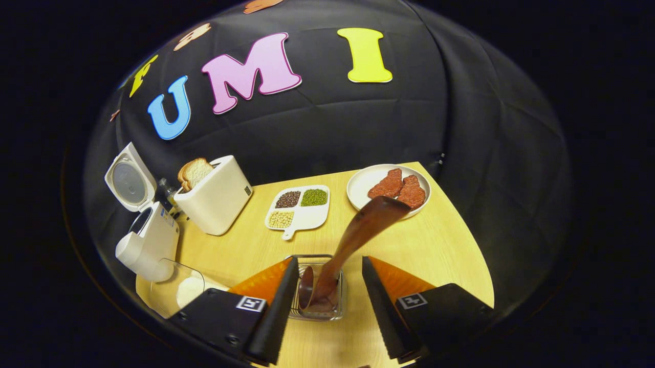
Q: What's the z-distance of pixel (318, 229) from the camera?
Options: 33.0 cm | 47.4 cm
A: 33.0 cm
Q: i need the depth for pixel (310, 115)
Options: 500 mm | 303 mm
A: 500 mm
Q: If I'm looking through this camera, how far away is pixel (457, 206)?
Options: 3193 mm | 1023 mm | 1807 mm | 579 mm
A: 579 mm
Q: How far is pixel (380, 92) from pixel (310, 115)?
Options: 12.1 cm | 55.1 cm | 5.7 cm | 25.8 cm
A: 25.8 cm
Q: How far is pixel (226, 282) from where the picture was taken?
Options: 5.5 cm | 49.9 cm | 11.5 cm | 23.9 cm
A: 23.9 cm
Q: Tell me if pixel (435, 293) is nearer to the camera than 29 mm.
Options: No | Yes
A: No
